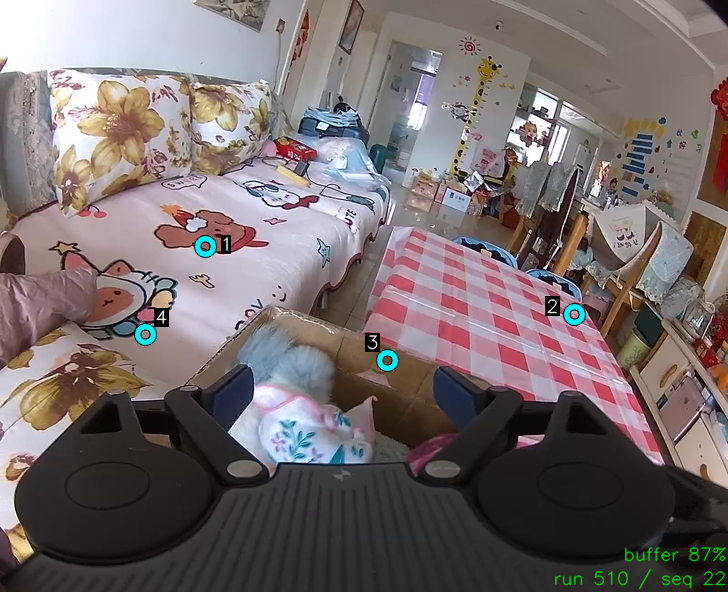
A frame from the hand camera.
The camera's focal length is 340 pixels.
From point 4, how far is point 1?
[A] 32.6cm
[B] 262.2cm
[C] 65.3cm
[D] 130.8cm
[A]

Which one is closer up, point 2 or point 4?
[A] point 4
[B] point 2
[A]

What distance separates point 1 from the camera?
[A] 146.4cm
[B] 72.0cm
[B]

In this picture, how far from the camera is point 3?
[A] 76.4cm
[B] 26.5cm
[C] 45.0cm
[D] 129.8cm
[B]

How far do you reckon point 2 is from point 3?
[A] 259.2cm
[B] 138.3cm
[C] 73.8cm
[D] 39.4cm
[C]

